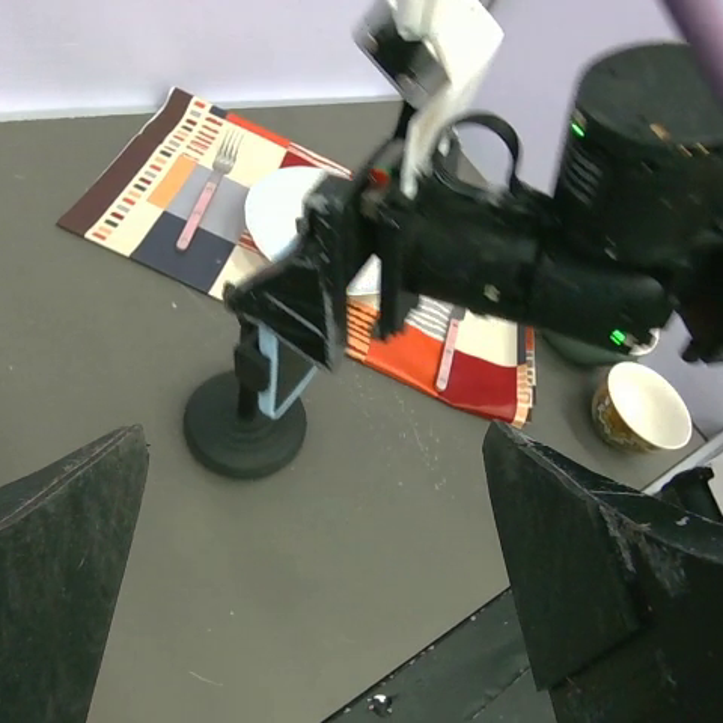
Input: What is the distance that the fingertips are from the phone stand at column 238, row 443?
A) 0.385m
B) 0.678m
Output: A
